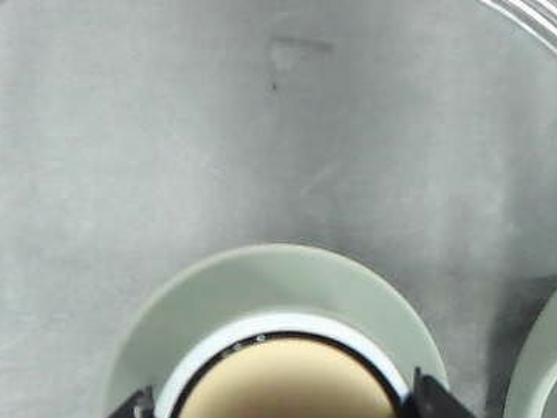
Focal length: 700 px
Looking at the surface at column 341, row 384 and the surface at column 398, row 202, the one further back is the surface at column 398, row 202.
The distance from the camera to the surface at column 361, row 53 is 0.371 metres.
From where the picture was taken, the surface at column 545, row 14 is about 0.153 metres away.
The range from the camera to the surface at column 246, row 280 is 0.138 metres.
